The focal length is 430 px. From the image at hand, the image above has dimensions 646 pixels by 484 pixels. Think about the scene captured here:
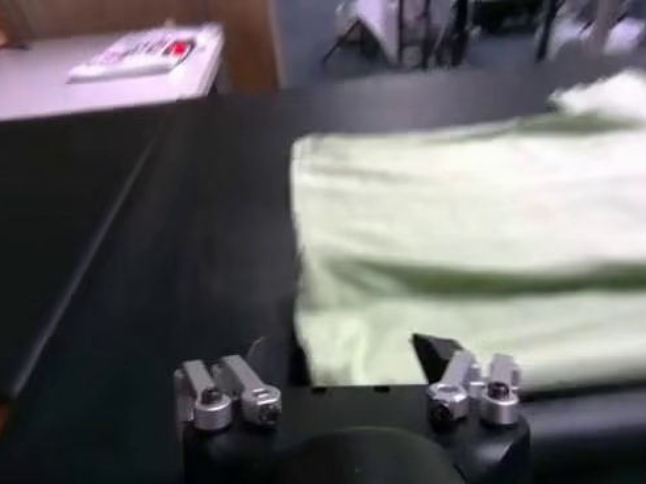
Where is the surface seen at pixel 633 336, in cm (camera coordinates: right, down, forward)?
(20.3, 6.1, 27.9)

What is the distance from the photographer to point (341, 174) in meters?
0.445

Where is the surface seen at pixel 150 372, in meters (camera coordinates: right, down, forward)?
(-0.111, 0.084, 0.278)

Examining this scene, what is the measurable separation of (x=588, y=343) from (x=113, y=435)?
29.6cm

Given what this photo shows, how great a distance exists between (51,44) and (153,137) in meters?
0.760

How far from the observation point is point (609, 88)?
0.559 m

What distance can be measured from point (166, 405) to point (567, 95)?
0.585m

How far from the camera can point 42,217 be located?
44.1cm

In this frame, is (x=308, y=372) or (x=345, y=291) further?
(x=345, y=291)

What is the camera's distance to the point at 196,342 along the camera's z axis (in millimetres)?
294

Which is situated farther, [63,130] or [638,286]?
[63,130]

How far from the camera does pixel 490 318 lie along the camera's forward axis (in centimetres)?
29.2

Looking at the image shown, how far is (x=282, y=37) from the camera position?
13.176 ft

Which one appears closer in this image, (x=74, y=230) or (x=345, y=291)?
(x=345, y=291)

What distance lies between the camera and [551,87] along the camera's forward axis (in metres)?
0.595

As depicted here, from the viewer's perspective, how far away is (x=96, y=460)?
0.774ft

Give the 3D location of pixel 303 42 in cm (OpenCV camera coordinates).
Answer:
(-17.9, -179.6, 389.4)

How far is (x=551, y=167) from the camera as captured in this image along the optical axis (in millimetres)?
432

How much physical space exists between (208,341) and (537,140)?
40.9cm

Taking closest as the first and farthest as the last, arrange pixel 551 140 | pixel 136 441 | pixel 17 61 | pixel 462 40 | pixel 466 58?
pixel 136 441 < pixel 551 140 < pixel 17 61 < pixel 462 40 < pixel 466 58

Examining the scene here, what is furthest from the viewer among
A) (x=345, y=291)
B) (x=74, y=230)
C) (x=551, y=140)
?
(x=551, y=140)

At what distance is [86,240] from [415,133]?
1.233 ft

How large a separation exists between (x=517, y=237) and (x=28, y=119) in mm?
721
